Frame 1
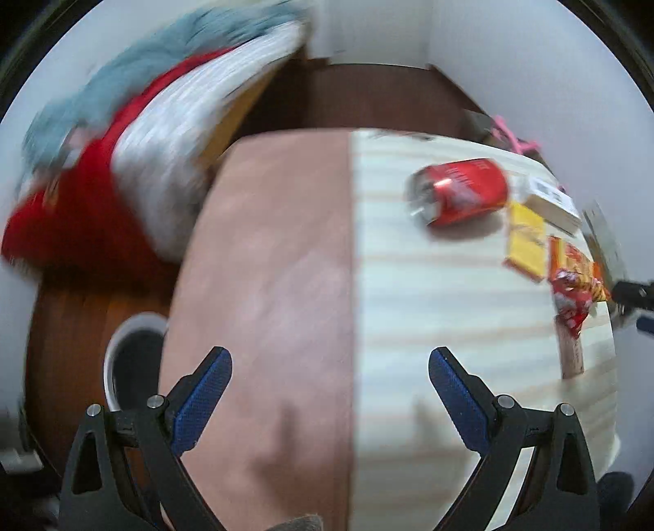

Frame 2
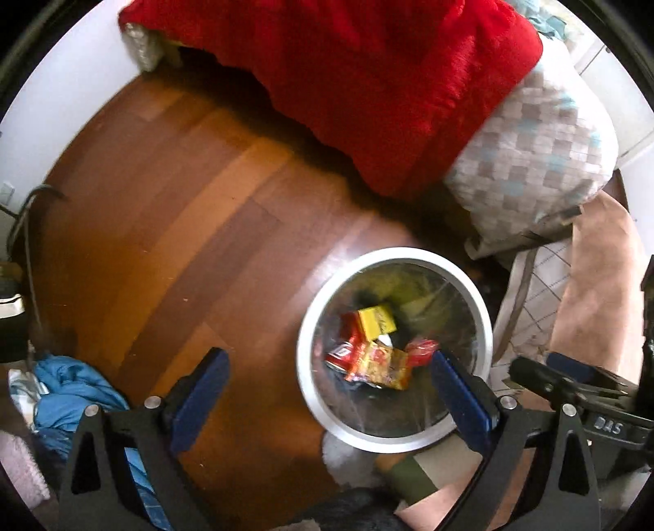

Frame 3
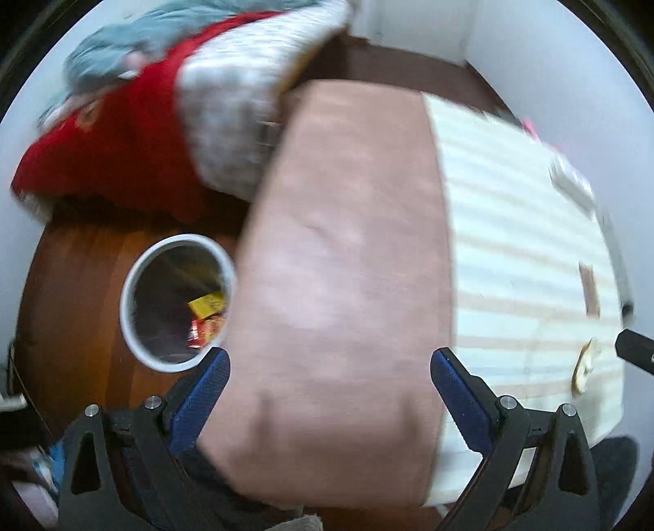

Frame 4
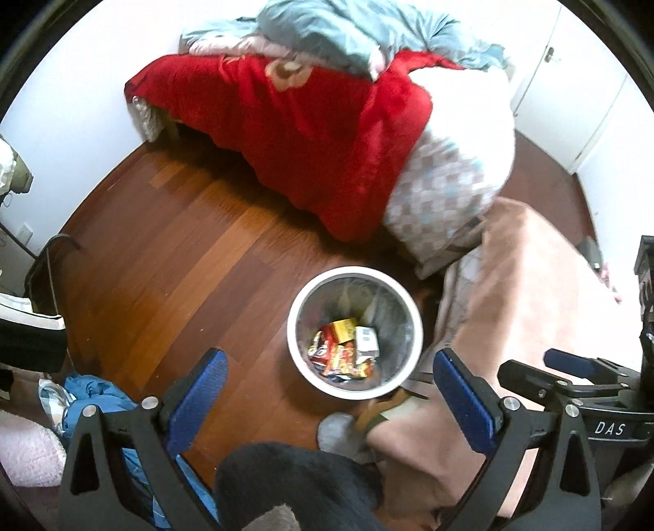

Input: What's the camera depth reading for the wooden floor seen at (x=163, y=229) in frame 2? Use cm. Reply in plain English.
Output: The wooden floor seen at (x=163, y=229) in frame 2 sits about 54.1 cm away.
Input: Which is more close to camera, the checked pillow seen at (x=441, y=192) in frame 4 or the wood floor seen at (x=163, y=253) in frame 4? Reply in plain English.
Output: The checked pillow is closer.
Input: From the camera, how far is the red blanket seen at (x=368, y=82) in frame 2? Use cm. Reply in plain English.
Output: The red blanket seen at (x=368, y=82) in frame 2 sits about 32.8 cm away.
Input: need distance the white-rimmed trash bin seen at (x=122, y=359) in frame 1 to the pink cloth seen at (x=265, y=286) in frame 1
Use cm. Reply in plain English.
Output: Straight line: 45.4 cm.
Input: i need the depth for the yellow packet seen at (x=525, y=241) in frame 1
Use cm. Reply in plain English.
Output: About 21.8 cm.
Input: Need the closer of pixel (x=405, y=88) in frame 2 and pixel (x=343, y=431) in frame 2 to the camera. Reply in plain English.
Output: Looks like pixel (x=343, y=431) in frame 2.
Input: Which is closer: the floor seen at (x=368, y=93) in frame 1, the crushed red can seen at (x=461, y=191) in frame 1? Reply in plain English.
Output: I'd say the crushed red can.
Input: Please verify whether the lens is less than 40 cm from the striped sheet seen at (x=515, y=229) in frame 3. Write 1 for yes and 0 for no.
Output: 1
